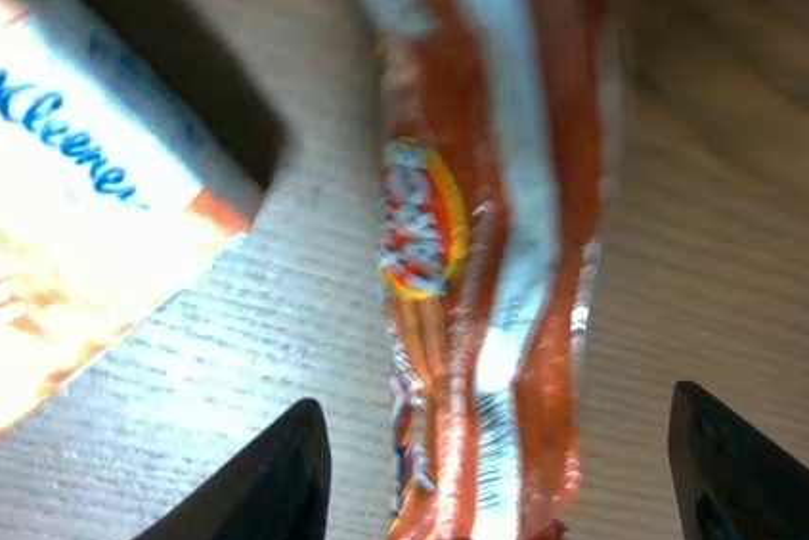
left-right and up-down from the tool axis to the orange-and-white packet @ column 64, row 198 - left: 0.07 m, up: 0.03 m
